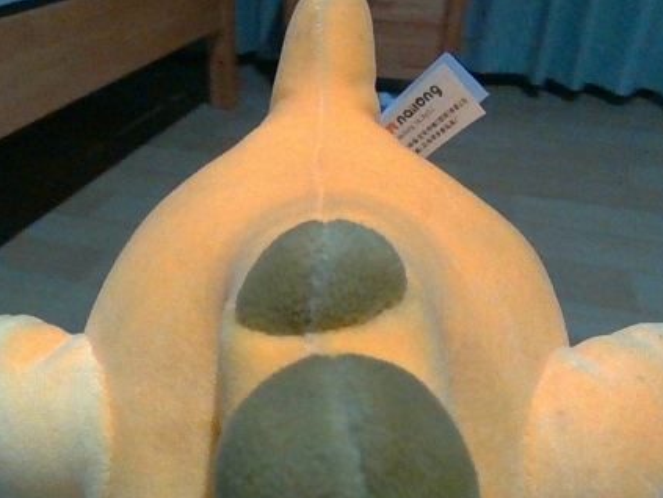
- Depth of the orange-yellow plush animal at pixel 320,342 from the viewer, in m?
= 0.070
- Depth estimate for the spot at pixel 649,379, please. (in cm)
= 12.9
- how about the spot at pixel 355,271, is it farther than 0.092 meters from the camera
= no
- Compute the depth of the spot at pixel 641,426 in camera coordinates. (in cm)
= 12.5
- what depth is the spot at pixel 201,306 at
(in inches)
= 4.5
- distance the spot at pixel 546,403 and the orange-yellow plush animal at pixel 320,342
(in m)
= 0.074
